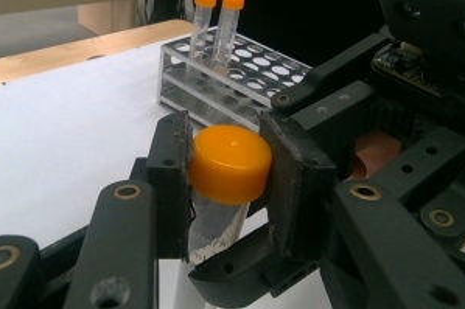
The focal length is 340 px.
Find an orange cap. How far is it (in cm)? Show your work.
Pixel: (232, 157)
Edge pixels: (193, 155), (267, 173)
Size in pixels = sqrt((267 - 193)**2 + (173 - 155)**2) = 76 px
Real size ~ 2.1 cm
Depth = focal length * real size / size in pixels = 340 * 2.1 / 76 = 9.4 cm
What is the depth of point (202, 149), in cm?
9.5
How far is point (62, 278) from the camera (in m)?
0.06
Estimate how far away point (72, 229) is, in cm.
24.9
